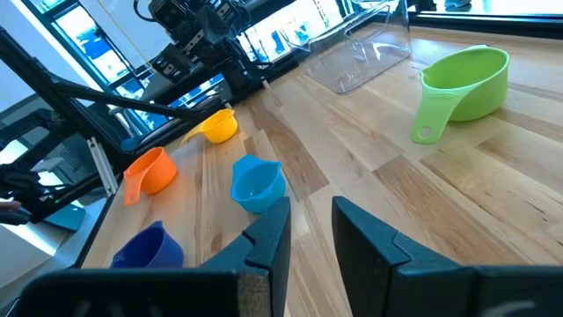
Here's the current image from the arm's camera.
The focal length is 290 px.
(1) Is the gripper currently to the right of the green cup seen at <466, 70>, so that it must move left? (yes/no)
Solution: no
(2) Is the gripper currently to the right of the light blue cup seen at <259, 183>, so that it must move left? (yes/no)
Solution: yes
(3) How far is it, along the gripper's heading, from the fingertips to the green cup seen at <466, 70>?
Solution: Approx. 23.8 cm.
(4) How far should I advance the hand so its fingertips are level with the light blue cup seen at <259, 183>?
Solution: 23.4 cm or so.
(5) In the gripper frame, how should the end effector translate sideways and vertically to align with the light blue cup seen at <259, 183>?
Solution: It's 4.7 cm left and 10.1 cm down in the gripper's frame.
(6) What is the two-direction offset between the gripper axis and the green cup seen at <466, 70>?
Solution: Aligning the claw with the green cup seen at <466, 70> in the gripper's own frame takes 19.1 cm right and 3.8 cm up.
